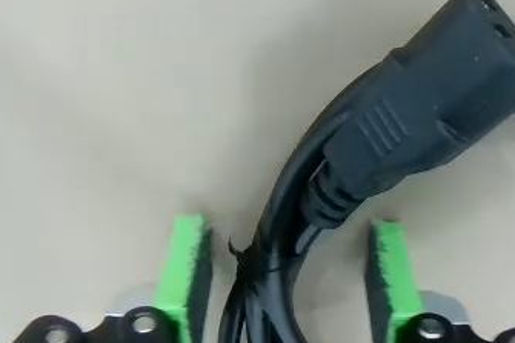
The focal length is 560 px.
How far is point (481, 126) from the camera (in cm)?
9.9
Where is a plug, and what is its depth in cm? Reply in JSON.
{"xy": [468, 68], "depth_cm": 9.5}
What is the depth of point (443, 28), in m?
0.097
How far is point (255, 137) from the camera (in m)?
0.141
